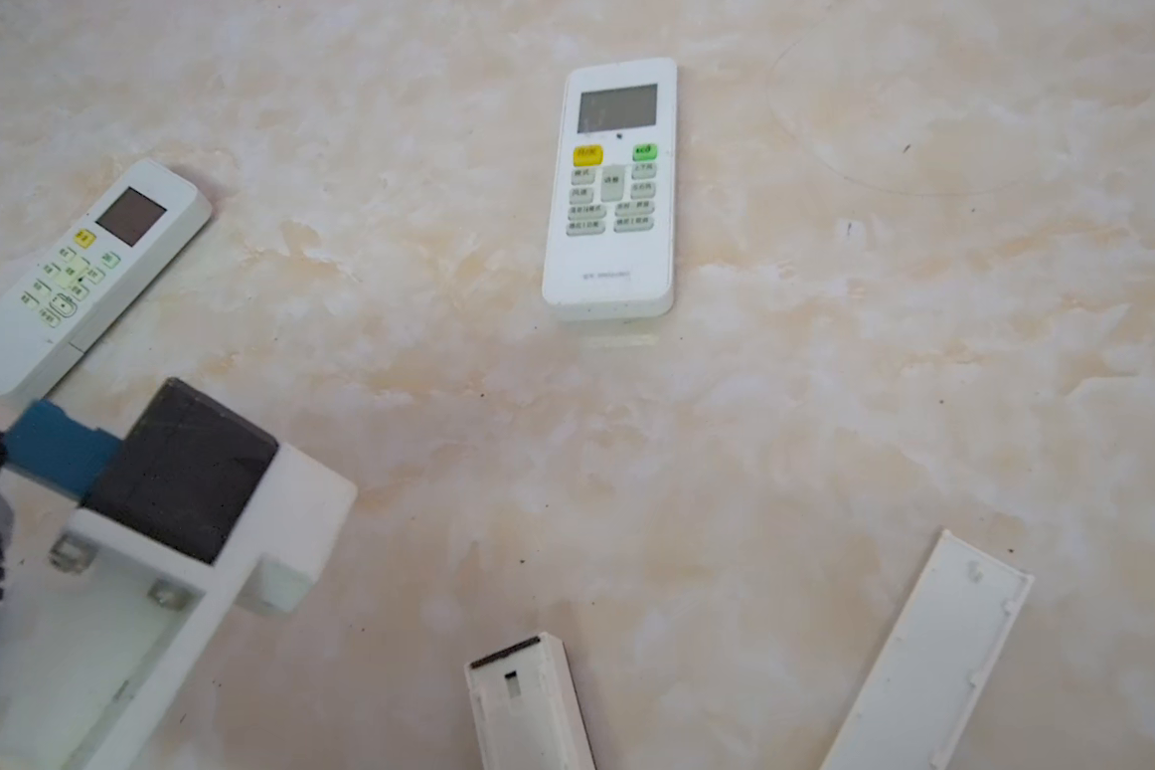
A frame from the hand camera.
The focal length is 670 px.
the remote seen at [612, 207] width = 5.2 cm.
